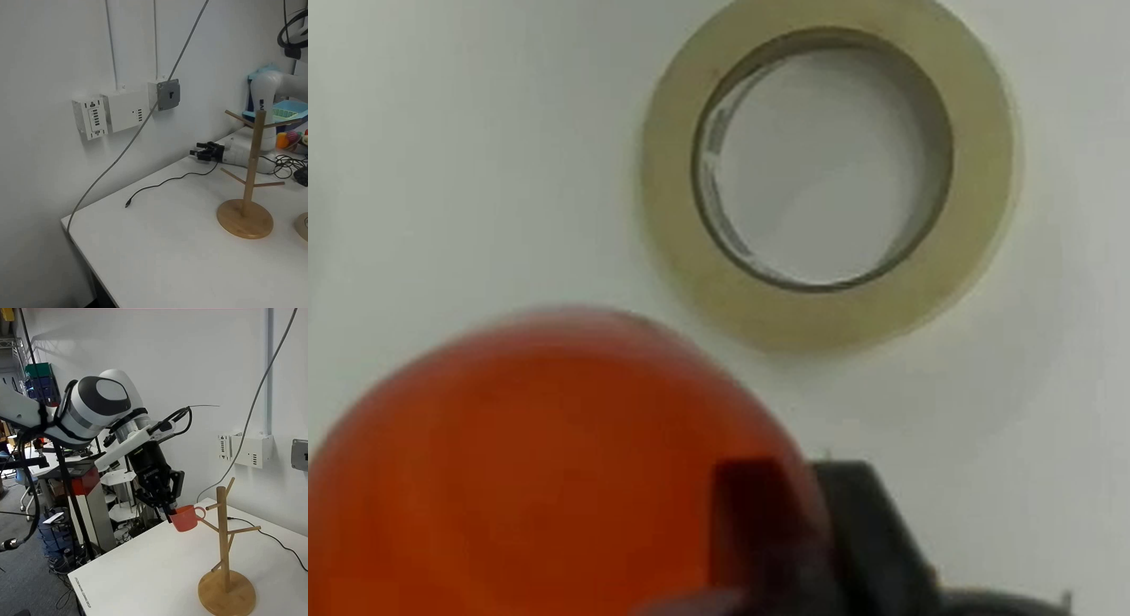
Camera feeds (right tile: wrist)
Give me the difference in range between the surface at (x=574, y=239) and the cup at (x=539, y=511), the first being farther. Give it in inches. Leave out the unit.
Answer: 14.1
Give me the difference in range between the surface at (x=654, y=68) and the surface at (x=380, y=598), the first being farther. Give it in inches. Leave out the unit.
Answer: 14.1
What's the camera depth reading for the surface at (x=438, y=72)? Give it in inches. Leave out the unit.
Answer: 21.5
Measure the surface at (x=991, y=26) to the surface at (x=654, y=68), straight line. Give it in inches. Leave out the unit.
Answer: 4.2
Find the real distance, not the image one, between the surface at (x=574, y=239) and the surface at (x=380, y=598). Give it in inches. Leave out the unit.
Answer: 14.4
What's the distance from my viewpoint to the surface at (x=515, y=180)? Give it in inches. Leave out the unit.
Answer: 21.1
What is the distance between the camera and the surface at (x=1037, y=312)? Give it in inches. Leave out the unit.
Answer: 19.2
